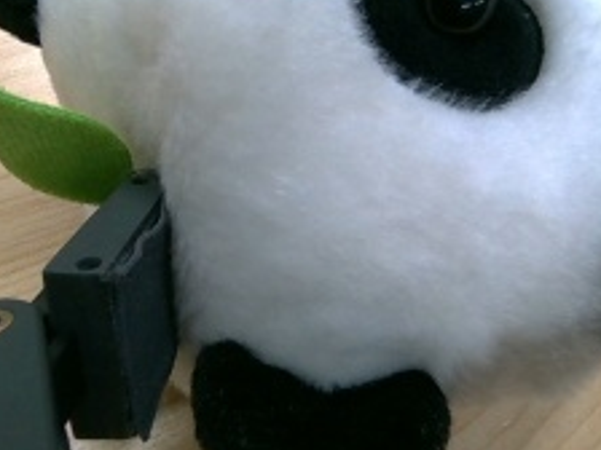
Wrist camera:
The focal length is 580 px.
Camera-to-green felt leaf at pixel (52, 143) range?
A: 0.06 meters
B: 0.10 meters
B: 0.10 meters
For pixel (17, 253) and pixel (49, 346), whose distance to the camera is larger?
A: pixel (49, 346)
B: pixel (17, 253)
B: pixel (17, 253)
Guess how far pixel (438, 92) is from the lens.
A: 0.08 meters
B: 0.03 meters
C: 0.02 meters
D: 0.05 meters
A: 0.08 meters
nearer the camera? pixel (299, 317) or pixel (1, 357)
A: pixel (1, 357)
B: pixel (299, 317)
A: pixel (1, 357)
